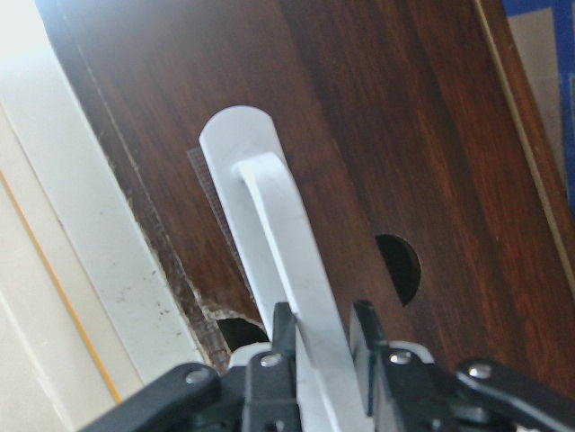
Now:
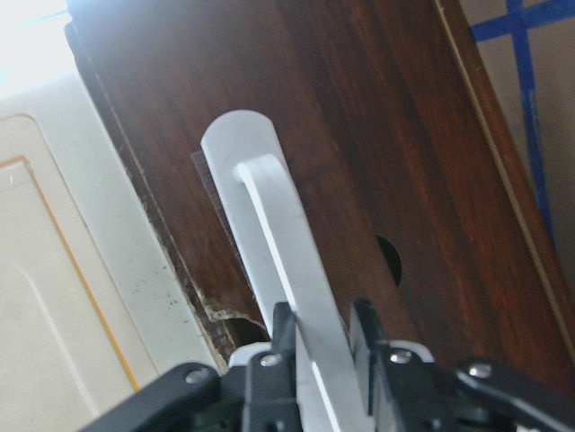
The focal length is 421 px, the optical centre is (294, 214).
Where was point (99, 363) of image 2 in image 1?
[78, 381]
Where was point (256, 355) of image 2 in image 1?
on the gripper
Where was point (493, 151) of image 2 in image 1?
[523, 141]
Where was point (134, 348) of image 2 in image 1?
[119, 364]
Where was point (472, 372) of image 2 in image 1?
on the gripper
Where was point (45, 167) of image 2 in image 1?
[11, 156]
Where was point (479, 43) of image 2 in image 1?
[511, 18]
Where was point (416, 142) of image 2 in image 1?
[439, 130]
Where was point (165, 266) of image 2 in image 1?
[155, 271]
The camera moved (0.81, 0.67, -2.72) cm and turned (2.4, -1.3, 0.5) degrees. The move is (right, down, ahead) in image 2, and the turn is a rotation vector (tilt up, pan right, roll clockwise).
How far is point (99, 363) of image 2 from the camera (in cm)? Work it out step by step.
Match in image 1: (78, 381)
Lens distortion: small
Without the rotation = (78, 381) rotated by (-2.4, 1.3, -0.5) degrees = (88, 402)
Parallax in y = 402 - 363 = 39 px
Pixels from centre = 402 - 214 = 188 px
Depth = (focal length * move down - pixels from centre * move ahead) / parallax = (421 * 0.67 - 188 * (-2.72)) / 39 = (282.07 - (-511.36)) / 39 = 793.43 / 39 = 20.3 cm
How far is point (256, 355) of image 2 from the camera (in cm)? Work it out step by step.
Match in image 1: it moves with the camera, so can't triangulate
Depth by eye ≈ 11.1 cm
